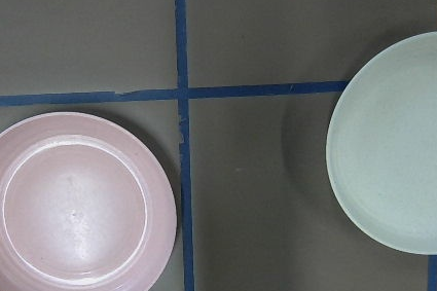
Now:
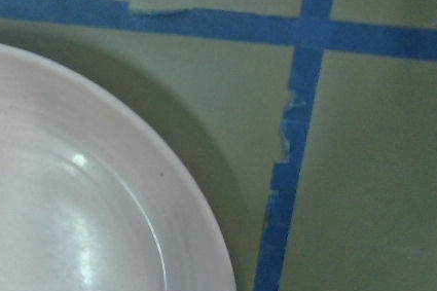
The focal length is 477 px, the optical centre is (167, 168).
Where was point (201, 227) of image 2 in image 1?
[155, 172]
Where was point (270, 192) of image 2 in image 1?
[180, 155]
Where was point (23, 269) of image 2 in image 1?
[81, 209]
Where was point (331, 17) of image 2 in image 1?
[188, 87]
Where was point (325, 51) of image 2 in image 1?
[189, 99]
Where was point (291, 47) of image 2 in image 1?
[176, 99]
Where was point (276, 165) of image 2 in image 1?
[179, 144]
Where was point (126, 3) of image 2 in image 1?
[113, 92]
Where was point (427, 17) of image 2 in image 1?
[220, 82]
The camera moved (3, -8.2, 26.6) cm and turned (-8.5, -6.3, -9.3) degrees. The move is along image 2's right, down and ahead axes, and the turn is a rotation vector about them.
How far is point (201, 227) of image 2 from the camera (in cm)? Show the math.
In image 1: (155, 172)
Lens distortion: small
With the camera's turn undone = (155, 172) rotated by (8.5, 6.3, 9.3) degrees = (213, 103)
Disparity in y = 103 − 227 = -124 px
Pixels from centre = 103 − 168 = -65 px
Depth = (focal length × move down − pixels from centre × move ahead) / disparity = (477 × (-8.2) − (-65) × 26.6) / (-124) = (-3911.4 − (-1729)) / (-124) = -2182.4 / (-124) = 17.6 cm
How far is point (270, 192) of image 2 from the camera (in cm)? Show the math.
In image 1: (180, 155)
Lens distortion: small
With the camera's turn undone = (180, 155) rotated by (8.5, 6.3, 9.3) degrees = (241, 90)
Disparity in y = 90 − 192 = -102 px
Pixels from centre = 90 − 168 = -78 px
Depth = (focal length × move down − pixels from centre × move ahead) / disparity = (477 × (-8.2) − (-78) × 26.6) / (-102) = (-3911.4 − (-2074.8)) / (-102) = -1836.6 / (-102) = 18.0 cm
